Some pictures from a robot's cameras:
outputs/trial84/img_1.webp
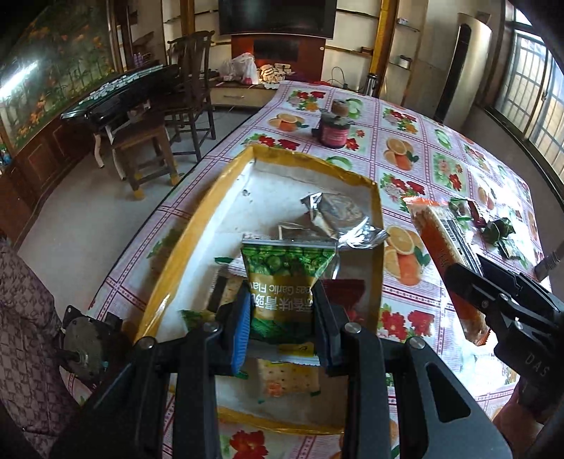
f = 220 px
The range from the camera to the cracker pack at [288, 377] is 142 mm.
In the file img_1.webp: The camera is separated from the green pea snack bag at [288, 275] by 109 mm.
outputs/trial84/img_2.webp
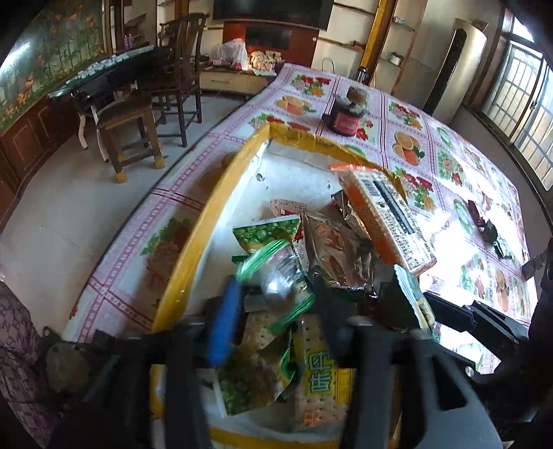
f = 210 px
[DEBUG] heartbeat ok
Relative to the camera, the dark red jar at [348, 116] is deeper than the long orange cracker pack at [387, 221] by 158 mm.
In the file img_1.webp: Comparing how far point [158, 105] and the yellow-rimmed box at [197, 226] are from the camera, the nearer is the yellow-rimmed box at [197, 226].
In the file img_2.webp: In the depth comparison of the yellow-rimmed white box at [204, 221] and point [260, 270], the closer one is point [260, 270].
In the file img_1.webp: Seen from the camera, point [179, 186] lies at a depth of 286 mm.
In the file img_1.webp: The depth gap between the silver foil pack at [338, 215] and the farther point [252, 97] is 1608 mm.
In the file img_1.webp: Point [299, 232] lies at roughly 235 mm from the camera.
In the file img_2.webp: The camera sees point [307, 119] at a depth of 347 mm.
